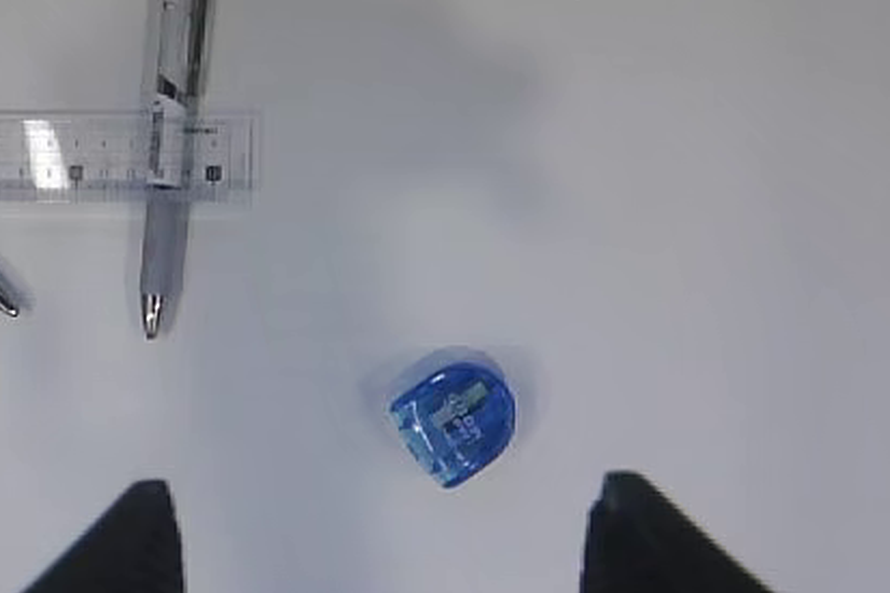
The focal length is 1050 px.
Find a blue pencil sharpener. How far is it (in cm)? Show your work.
Pixel: (455, 421)
Endpoints: (410, 452), (507, 387)
Apparent size = √((507 − 410)² + (452 − 387)²) = 117 px
Real size ≈ 4.0 cm
Distance from the camera = focal length × real size ÷ apparent size = 1050 × 4.0 ÷ 117 = 35.9 cm
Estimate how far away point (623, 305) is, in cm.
37.5
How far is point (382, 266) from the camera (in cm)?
38.3
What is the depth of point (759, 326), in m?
0.371
